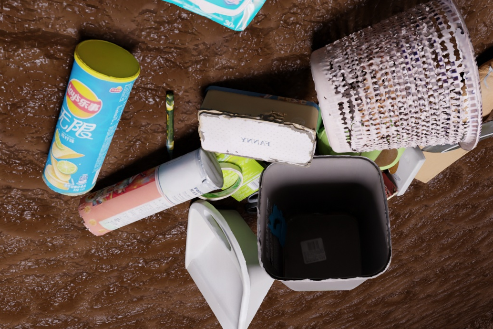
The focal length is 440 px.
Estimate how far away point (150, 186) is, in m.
0.643
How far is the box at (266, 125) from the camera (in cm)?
63.2
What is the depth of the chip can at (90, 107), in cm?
55.8
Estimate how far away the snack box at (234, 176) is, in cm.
76.3
